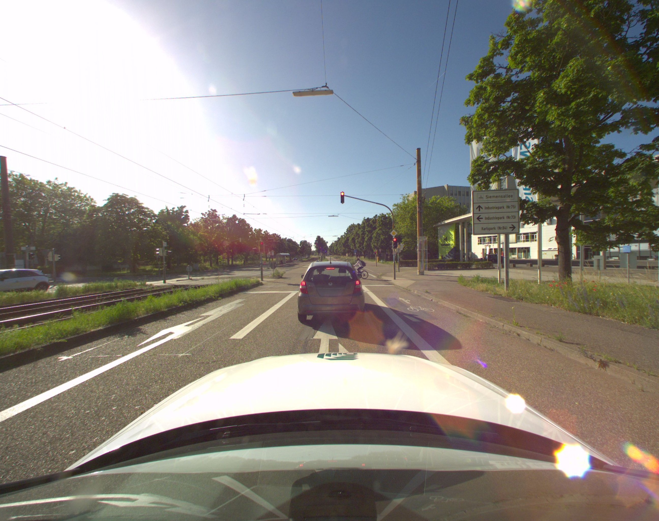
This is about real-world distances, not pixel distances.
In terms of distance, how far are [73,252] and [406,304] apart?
178 ft

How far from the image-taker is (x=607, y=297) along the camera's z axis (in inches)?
249

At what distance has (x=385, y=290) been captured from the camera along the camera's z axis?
480 inches

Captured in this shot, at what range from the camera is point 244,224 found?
234 feet

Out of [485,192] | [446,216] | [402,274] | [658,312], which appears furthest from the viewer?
[446,216]

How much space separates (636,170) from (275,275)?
21.5 m

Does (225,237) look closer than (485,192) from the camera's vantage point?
No

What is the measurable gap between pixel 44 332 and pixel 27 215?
181 feet

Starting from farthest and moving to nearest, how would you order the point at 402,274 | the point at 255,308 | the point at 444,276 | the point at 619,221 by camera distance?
the point at 402,274 → the point at 444,276 → the point at 619,221 → the point at 255,308

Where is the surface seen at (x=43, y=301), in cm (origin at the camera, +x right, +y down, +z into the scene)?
(-1261, 181, 1068)

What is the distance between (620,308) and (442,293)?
16.9ft

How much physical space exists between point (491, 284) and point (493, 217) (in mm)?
4916

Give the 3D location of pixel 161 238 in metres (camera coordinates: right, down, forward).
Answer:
(-28.72, -3.35, 40.93)

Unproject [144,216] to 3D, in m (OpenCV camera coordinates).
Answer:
(-30.47, -6.71, 39.59)

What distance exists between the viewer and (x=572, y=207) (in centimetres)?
1087

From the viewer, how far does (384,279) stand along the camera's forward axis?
63.4ft

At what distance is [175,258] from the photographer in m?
52.5

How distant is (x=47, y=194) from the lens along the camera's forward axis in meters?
41.1

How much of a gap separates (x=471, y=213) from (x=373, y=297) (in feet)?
17.3

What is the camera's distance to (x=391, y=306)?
26.5ft

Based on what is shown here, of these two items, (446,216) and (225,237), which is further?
(225,237)

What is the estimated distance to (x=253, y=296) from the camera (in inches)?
426

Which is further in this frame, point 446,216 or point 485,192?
point 446,216
